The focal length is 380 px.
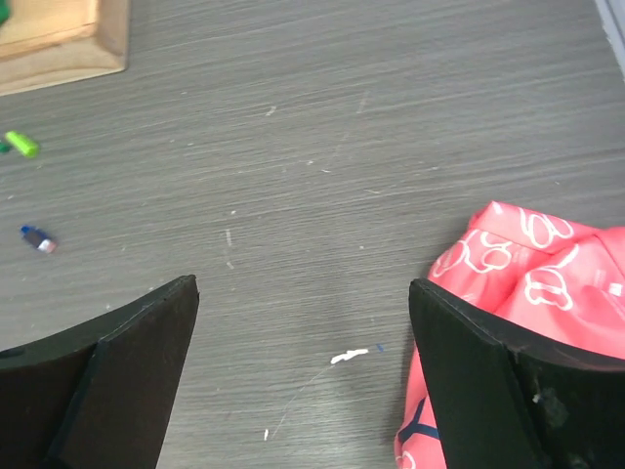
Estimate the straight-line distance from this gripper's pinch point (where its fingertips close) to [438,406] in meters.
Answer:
0.063

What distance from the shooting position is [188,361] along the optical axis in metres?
0.332

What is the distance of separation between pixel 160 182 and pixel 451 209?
0.917ft

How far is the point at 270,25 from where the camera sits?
0.419 m

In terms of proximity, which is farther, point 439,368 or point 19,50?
point 19,50

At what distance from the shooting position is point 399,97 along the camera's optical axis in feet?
1.226

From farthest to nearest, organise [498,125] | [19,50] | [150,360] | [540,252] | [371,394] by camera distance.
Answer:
[19,50] > [498,125] > [371,394] > [540,252] > [150,360]

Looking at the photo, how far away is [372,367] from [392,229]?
0.390 feet

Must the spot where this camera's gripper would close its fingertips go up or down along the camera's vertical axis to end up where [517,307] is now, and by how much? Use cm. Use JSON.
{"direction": "down", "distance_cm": 2.7}

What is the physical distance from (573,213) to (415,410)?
214 millimetres

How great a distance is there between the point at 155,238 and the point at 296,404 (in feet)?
0.655

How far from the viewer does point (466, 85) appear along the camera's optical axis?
0.367m

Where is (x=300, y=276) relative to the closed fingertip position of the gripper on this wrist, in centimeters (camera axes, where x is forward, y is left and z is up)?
(18.9, 0.4, -1.5)

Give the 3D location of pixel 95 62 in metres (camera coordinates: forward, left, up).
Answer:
(0.411, 0.229, 0.191)

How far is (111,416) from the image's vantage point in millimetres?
86

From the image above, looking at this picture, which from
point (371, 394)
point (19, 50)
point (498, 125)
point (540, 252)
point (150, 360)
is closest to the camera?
point (150, 360)

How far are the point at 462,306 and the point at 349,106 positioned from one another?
1.009 feet

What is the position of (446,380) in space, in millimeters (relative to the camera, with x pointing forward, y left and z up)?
(109, -40, -41)

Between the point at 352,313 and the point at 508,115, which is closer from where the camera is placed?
the point at 352,313

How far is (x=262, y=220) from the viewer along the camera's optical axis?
35.8 cm

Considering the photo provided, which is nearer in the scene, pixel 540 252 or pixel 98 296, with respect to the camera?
pixel 540 252

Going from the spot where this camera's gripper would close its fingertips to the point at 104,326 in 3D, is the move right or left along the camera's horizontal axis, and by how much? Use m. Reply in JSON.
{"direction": "left", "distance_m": 0.047}

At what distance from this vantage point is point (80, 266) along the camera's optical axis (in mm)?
370

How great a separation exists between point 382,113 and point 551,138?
15.3 cm

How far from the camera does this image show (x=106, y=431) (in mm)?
84

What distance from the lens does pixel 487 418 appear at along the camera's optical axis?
0.085 meters

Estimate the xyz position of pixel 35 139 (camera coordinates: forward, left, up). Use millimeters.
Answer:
(419, 300, 110)
